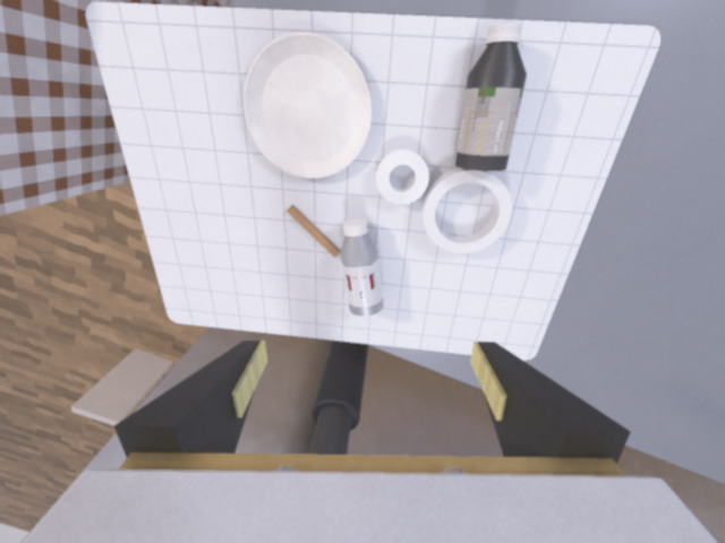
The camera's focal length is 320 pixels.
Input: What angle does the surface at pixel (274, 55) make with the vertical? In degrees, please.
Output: Approximately 58 deg.
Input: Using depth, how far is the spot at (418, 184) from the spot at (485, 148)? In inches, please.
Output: Approximately 3 inches.
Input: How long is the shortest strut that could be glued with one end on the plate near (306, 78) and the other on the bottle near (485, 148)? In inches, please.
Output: Approximately 4 inches.
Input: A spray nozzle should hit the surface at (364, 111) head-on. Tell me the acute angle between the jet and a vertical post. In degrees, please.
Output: Approximately 32 deg.
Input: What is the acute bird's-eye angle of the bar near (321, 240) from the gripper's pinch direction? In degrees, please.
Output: Approximately 47 deg.
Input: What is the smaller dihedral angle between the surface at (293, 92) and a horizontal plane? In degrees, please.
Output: Approximately 0 deg.
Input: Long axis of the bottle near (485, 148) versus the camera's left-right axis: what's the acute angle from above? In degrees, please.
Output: Approximately 89 deg.
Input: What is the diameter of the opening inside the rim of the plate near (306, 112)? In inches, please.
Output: Approximately 6 inches.
